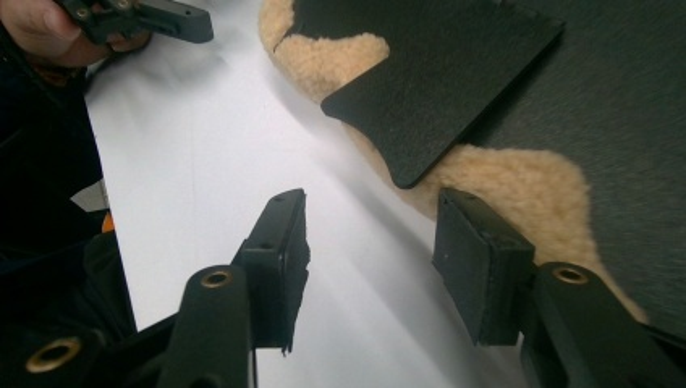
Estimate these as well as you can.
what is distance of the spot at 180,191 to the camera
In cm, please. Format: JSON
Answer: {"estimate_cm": 19.5}
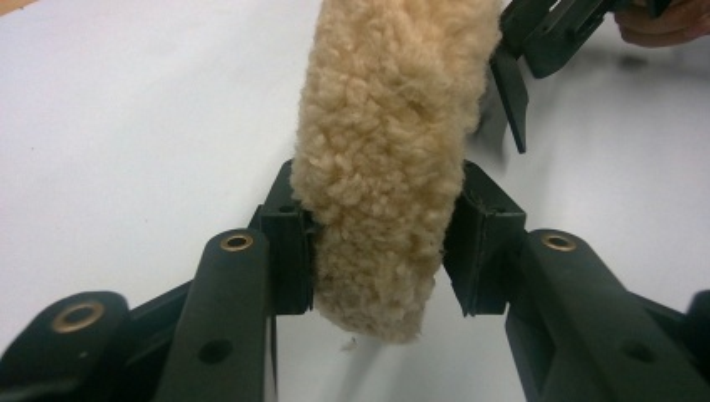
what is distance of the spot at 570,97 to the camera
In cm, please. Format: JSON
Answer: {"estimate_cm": 24.2}
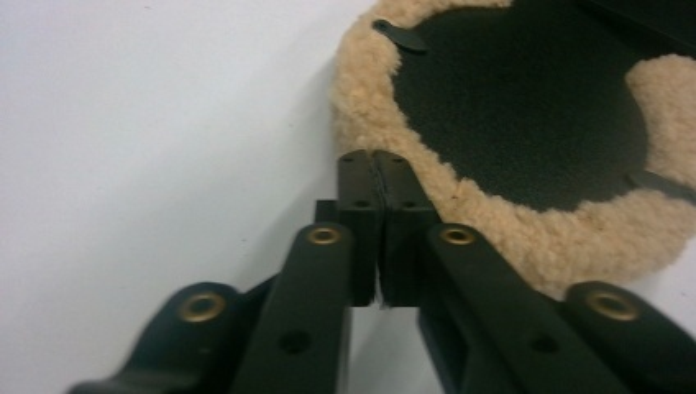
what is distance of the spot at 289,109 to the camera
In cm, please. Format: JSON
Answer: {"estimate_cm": 13.9}
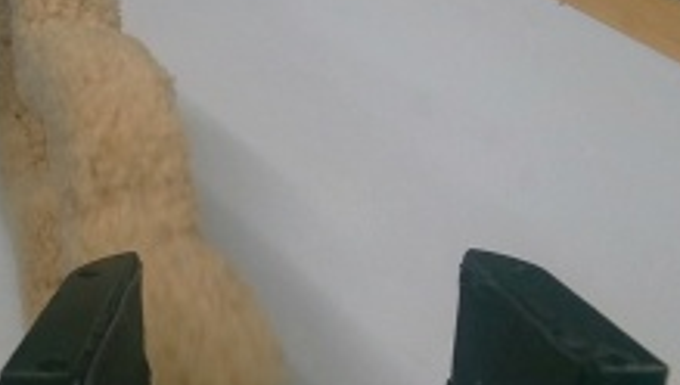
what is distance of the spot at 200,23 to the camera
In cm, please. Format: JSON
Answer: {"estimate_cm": 38.1}
